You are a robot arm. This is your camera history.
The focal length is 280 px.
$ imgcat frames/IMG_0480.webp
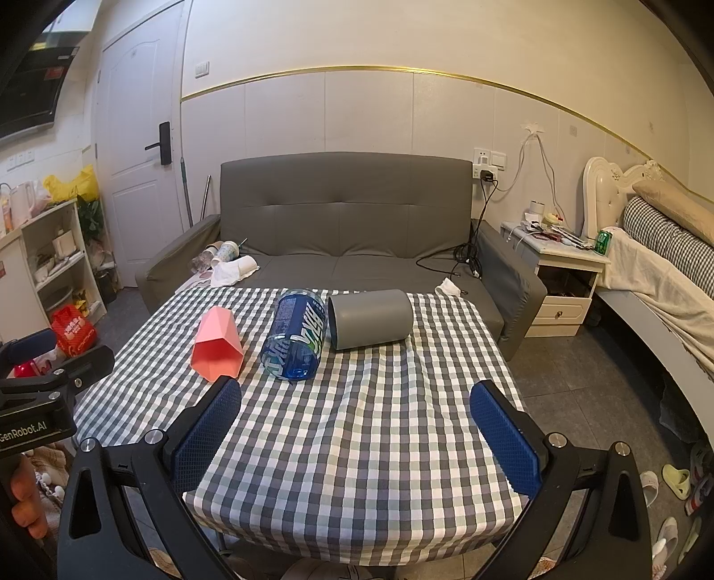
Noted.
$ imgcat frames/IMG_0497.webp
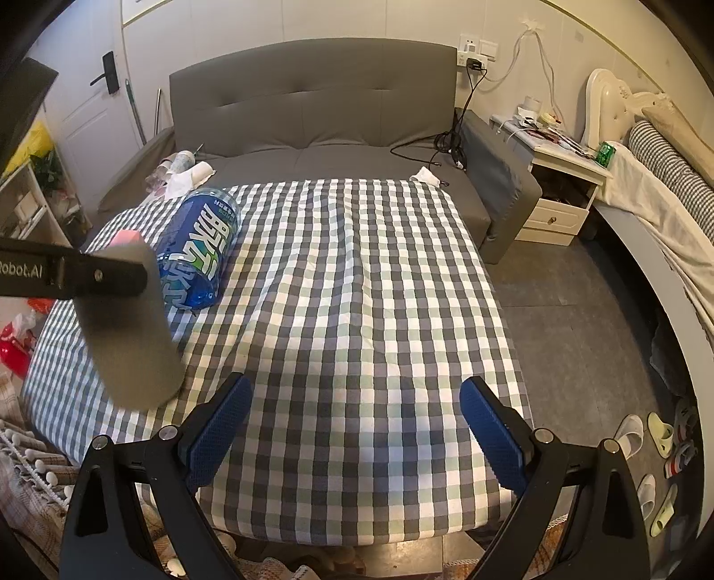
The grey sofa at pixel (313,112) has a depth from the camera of 83.8 cm.
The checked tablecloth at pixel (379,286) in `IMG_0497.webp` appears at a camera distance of 24.0 cm.
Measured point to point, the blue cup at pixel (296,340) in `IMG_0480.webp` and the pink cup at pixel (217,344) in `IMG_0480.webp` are 9.4 cm apart.
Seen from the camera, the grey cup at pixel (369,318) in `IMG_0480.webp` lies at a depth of 33.5 cm.
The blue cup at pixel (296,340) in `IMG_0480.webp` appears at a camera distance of 27.6 cm.
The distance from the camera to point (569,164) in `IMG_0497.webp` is 71.0 cm.
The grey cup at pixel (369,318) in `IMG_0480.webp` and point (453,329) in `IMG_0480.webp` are 14.9 cm apart.
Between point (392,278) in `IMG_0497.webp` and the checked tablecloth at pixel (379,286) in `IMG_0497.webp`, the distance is 1.5 cm.
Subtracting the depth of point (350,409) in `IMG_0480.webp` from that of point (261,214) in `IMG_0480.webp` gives 87.6 cm.
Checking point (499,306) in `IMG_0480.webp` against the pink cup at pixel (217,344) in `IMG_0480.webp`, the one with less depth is the pink cup at pixel (217,344) in `IMG_0480.webp`.
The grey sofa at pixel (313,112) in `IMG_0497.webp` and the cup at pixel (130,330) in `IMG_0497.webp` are 101.1 cm apart.
